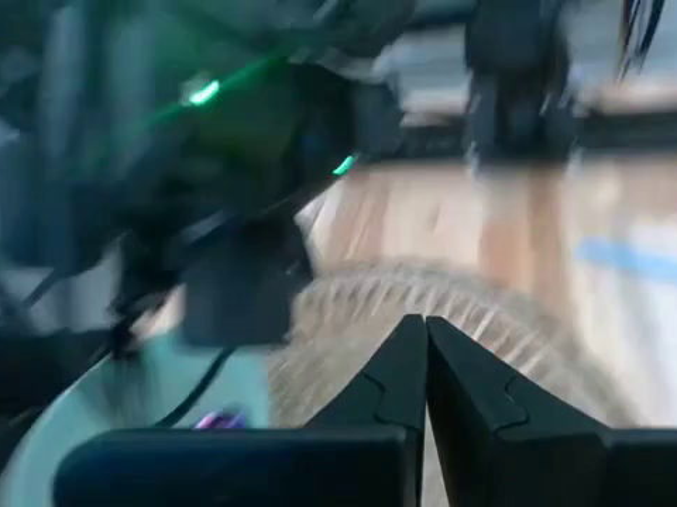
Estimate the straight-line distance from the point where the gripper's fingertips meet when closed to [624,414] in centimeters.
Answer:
24.3

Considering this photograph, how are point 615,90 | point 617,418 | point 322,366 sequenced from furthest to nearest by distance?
point 615,90 > point 322,366 > point 617,418

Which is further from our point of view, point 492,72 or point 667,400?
point 492,72

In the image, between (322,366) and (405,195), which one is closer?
(322,366)

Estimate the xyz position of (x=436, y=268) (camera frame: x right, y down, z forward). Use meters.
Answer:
(0.088, 0.013, 0.400)

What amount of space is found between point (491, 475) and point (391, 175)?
1.602 ft

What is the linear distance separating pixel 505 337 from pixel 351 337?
0.118 meters

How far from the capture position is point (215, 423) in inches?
12.10

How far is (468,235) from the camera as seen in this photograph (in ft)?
1.401

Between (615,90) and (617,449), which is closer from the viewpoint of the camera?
(617,449)

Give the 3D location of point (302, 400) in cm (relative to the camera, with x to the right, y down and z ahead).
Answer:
(-2.5, 10.7, 33.3)

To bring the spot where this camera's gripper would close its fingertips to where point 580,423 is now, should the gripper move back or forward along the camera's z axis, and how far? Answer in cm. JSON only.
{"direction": "back", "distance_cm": 5.2}

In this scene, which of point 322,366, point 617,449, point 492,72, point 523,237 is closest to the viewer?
point 617,449

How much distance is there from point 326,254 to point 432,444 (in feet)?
0.734

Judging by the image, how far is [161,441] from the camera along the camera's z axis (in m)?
0.036

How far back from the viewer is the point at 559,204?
0.427m

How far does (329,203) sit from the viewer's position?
1.705 feet

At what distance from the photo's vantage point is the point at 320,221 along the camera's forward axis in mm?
499

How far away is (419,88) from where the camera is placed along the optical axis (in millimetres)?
667

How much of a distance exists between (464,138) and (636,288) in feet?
0.828

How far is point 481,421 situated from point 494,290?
0.324 meters

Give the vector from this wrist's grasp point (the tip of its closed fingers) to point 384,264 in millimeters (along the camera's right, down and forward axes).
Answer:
(23, -9, 318)

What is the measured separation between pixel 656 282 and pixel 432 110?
0.362 m

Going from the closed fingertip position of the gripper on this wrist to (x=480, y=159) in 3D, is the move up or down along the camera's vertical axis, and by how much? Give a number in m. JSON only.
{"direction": "up", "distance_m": 0.123}

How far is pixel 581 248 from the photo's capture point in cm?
38.1

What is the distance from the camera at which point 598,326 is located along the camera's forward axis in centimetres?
32.3

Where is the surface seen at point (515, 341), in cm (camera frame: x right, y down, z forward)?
(13.0, 6.5, 32.2)
